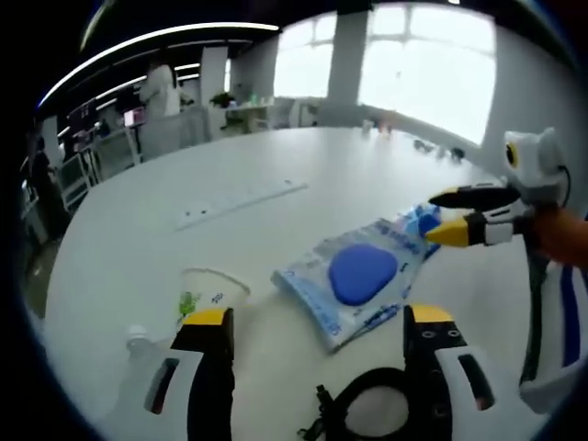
The z-distance from the camera to the flat wipes pack @ (x=364, y=276) is twenty-three centimetres.
The surface at (x=353, y=336) lies at roughly eighteen centimetres from the camera.
Between the paper cup @ (x=209, y=291) and the surface at (x=399, y=255), the nearer to the camera turns out to be the paper cup @ (x=209, y=291).
The depth of the white table @ (x=276, y=156) is fifty-eight centimetres.
Looking at the long flat strip @ (x=241, y=197) and the crumpled blue pack @ (x=423, y=221), the one further back is the long flat strip.
